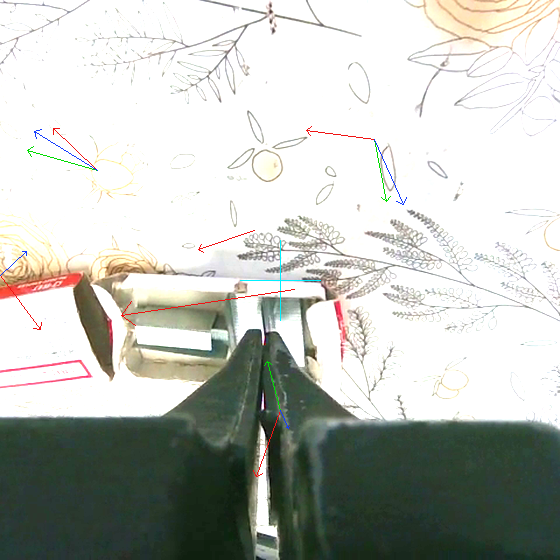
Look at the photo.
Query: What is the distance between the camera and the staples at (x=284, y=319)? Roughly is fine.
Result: It's 151 mm away.
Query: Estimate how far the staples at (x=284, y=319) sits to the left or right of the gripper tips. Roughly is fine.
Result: I'd say 7 mm to the right.
